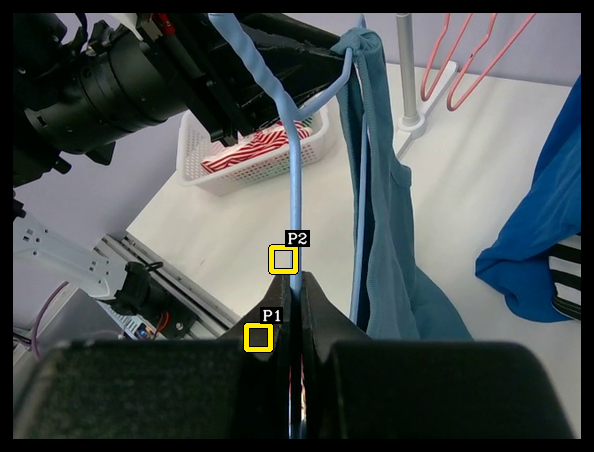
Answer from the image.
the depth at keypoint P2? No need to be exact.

Approximately 69 centimetres

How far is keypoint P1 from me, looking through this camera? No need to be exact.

Approximately 8 centimetres

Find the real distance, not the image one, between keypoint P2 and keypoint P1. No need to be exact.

Approximately 61 centimetres

